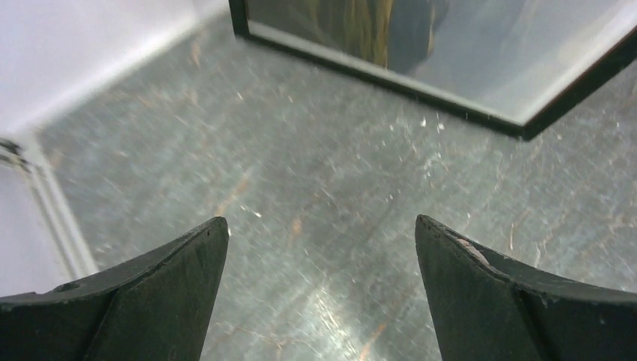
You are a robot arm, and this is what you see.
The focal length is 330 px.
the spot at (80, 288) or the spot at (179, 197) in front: the spot at (80, 288)
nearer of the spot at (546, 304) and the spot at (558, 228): the spot at (546, 304)
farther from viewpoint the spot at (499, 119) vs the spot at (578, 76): the spot at (499, 119)
